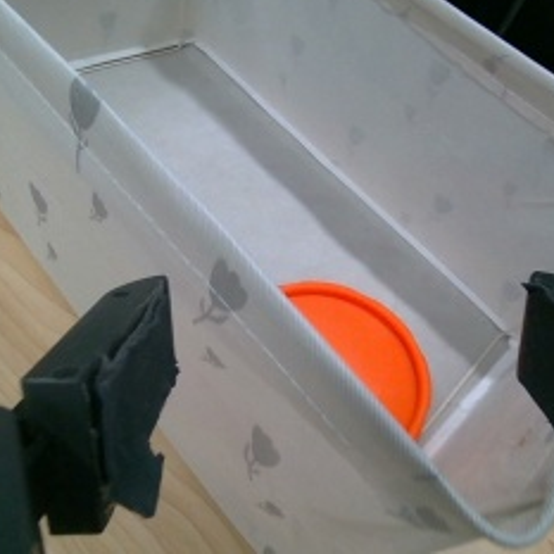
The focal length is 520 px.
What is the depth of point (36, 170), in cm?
26.4
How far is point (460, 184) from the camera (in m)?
0.43
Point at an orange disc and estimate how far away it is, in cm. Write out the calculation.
Pixel: (362, 350)
Edges: (319, 281), (428, 403)
Apparent size = √((428 − 319)² + (403 − 281)²) = 164 px
Real size ≈ 12.3 cm
Depth = focal length × real size / apparent size = 520 × 12.3 / 164 = 39.0 cm
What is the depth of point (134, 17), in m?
0.49
